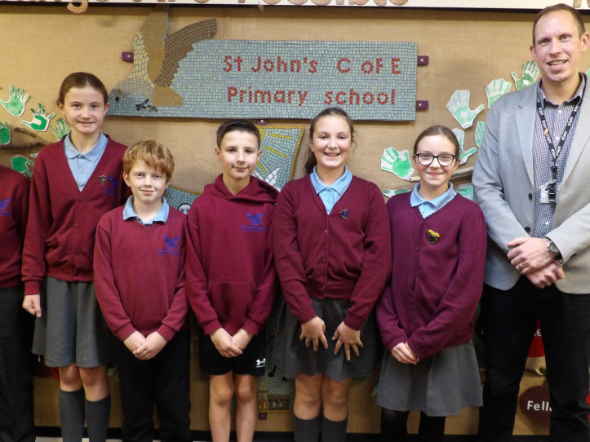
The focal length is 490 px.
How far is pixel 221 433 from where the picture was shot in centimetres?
203

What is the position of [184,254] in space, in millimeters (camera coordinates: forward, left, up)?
(1953, 442, -137)

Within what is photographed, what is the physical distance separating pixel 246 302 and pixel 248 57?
1076mm

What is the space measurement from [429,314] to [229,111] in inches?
48.2

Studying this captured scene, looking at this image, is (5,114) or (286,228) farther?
(5,114)

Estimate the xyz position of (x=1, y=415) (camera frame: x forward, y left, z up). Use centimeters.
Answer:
(208, 125, -83)

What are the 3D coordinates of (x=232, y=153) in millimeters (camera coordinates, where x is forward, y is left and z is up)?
(1907, 239, 259)

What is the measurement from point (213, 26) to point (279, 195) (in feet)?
2.79

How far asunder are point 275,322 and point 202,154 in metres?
0.83

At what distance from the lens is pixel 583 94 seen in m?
1.76

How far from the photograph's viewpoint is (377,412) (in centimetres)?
220

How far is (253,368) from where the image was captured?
198 centimetres

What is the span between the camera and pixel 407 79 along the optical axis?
2.15 m

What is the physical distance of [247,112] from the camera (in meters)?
2.19

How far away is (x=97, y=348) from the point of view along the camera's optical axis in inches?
77.4

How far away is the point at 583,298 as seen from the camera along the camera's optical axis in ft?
5.59

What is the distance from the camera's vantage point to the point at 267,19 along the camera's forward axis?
7.15 feet

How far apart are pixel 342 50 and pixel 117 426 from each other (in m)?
2.00

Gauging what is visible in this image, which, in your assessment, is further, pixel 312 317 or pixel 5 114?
pixel 5 114

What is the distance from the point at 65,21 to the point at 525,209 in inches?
82.6

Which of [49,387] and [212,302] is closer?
[212,302]
